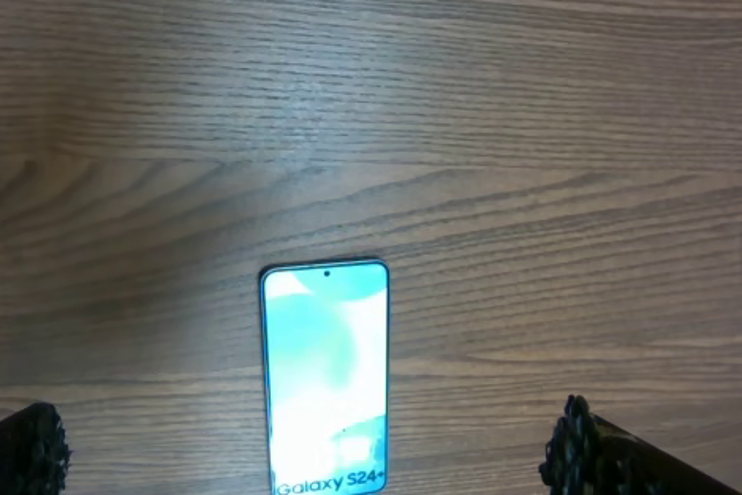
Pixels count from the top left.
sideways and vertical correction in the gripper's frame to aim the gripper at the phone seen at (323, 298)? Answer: 0.2 inches to the right, 3.2 inches down
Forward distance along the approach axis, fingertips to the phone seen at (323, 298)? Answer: 7.1 inches
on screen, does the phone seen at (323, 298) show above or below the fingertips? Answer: above
